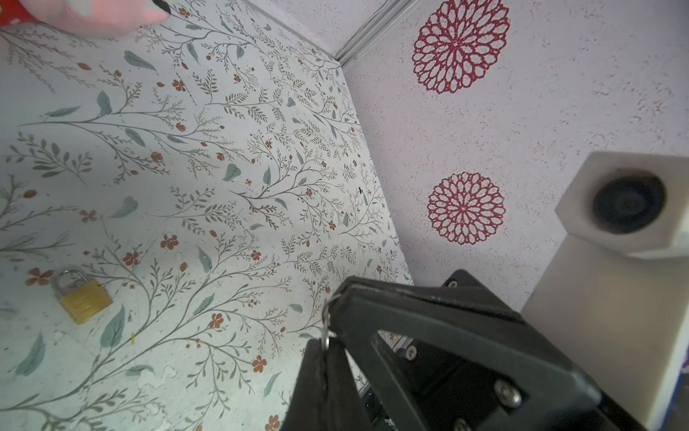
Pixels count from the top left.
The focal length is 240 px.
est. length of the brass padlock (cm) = 4.3
